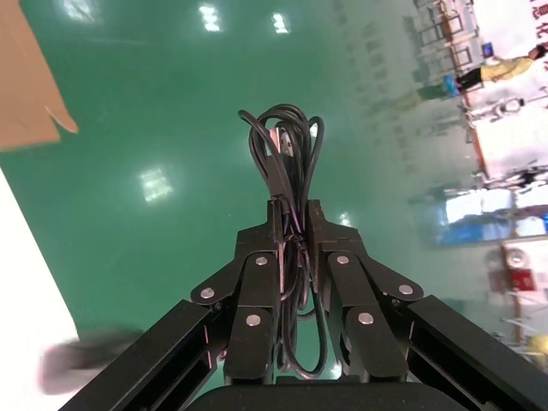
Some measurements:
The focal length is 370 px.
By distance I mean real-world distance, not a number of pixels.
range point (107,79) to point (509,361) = 22.7 inches
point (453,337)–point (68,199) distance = 18.6 inches
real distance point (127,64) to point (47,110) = 6.2 inches
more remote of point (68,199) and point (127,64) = point (127,64)
